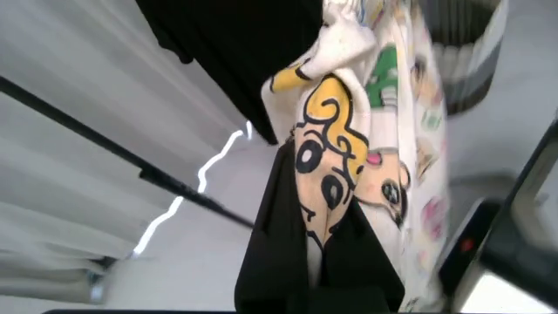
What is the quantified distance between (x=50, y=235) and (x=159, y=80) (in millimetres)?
851

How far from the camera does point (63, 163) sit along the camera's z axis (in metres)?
1.189

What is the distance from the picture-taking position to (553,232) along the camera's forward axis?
0.285 m

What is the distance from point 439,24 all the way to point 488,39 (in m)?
0.433

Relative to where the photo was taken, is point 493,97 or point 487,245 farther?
point 493,97

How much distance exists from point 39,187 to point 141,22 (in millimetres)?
811

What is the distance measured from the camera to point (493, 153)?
3.282 ft

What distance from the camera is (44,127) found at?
1.086 meters

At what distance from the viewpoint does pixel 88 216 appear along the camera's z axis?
137.0 centimetres

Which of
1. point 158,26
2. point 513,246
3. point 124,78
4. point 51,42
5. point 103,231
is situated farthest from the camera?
point 103,231

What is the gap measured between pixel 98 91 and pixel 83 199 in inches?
21.23

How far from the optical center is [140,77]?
121.6 cm

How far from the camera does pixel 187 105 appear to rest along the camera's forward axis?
1.416 meters

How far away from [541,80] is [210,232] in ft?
5.028

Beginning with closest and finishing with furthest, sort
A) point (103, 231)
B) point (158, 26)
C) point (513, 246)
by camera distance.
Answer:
1. point (513, 246)
2. point (158, 26)
3. point (103, 231)

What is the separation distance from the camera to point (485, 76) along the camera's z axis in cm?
95.5

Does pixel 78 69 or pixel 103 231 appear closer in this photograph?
pixel 78 69

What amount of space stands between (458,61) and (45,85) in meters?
1.376

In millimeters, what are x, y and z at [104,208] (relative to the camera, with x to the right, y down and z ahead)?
(-876, 257, 1419)

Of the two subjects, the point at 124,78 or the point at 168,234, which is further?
the point at 168,234

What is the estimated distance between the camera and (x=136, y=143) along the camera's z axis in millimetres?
1345

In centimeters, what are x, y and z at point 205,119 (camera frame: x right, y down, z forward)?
(-38.5, -21.0, 151.8)

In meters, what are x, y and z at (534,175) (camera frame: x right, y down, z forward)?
(0.292, 0.020, 0.317)
